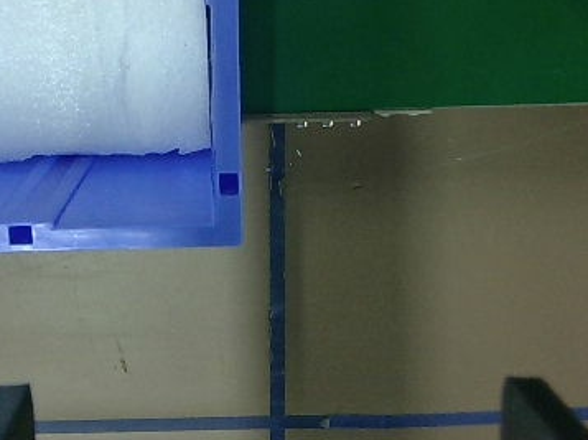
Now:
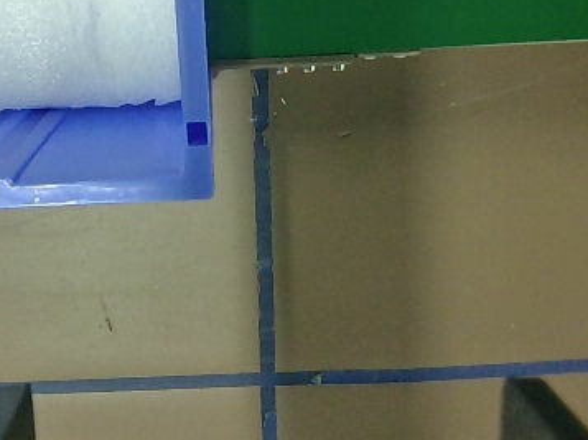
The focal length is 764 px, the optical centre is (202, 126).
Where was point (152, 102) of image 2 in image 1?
[176, 152]
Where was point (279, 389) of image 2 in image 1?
[288, 432]
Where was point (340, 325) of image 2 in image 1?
[348, 370]
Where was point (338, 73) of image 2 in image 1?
[353, 128]
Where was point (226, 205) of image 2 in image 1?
[243, 251]
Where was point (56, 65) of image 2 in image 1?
[87, 114]
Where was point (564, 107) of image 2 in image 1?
[563, 165]
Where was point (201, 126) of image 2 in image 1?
[234, 176]
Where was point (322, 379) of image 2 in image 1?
[330, 423]
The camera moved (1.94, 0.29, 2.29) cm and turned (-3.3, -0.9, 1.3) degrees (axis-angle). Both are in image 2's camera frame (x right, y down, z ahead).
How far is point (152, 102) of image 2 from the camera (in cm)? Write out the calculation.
In image 1: (176, 152)
Lens distortion: small
Without the rotation = (176, 152) rotated by (3.3, 0.9, -1.3) degrees = (188, 108)
Parallax in x = 188 - 152 = 36 px
Pixels from centre = 188 - 202 = -14 px
Depth = (focal length * move right - pixels from centre * move ahead) / parallax = (764 * 1.94 - (-14) * 2.29) / 36 = (1482.16 - (-32.06)) / 36 = 1514.22 / 36 = 42.1 cm
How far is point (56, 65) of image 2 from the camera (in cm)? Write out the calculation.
In image 1: (87, 114)
Lens distortion: small
Without the rotation = (87, 114) rotated by (3.3, 0.9, -1.3) degrees = (98, 72)
Parallax in x = 98 - 56 = 42 px
Pixels from centre = 98 - 202 = -104 px
Depth = (focal length * move right - pixels from centre * move ahead) / parallax = (764 * 1.94 - (-104) * 2.29) / 42 = (1482.16 - (-238.16)) / 42 = 1720.32 / 42 = 41.0 cm
